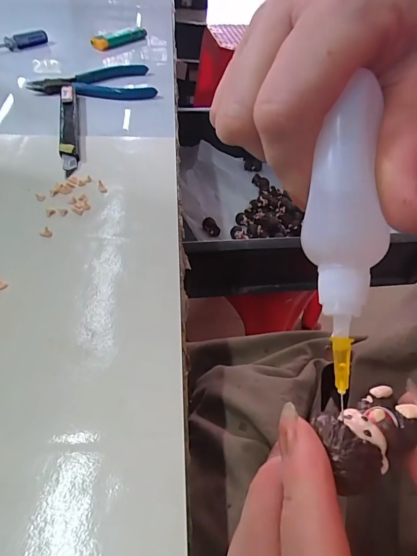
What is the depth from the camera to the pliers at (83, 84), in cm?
38.7
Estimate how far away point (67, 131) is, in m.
0.325
